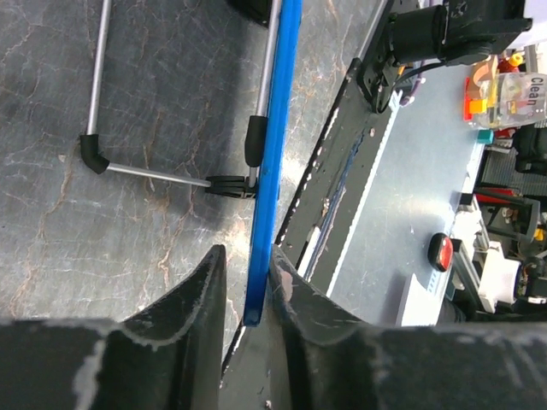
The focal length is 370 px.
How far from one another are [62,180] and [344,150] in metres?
0.325

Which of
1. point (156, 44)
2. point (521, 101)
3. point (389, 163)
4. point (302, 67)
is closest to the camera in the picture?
point (156, 44)

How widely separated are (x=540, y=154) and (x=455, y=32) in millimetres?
4063

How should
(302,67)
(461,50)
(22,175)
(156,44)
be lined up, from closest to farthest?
(22,175), (156,44), (302,67), (461,50)

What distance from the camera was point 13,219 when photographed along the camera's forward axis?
0.197 m

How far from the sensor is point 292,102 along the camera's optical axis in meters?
0.372

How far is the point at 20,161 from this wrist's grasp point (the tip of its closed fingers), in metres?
0.146

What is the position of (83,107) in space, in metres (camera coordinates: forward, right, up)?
(0.220, -0.118, 0.061)

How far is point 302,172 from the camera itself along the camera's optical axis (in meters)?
0.397

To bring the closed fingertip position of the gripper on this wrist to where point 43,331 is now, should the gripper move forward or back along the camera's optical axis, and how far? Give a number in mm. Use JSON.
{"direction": "back", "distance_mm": 109}

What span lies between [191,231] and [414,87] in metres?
0.446

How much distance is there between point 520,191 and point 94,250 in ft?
15.137

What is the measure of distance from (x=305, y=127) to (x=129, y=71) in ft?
0.658

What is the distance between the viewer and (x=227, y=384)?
1.118ft

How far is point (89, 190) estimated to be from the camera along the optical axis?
0.228 m

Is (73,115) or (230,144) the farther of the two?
(230,144)

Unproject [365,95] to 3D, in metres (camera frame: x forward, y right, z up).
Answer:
(0.474, 0.115, 0.139)

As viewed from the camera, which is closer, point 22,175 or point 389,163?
point 22,175

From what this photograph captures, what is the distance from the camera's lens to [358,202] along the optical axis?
0.492 m

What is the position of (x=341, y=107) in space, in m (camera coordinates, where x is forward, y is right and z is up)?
(0.441, 0.079, 0.115)

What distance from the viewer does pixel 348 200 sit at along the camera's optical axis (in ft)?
1.547

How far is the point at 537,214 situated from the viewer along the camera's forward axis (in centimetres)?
150.3

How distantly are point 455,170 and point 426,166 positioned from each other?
175mm

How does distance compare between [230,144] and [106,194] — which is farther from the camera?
[230,144]

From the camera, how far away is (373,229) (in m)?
0.536

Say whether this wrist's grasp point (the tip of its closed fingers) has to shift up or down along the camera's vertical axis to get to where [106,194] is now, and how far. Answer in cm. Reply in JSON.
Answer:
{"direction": "up", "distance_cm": 2.6}

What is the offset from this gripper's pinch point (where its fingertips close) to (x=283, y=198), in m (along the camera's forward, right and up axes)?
(0.229, 0.021, 0.026)
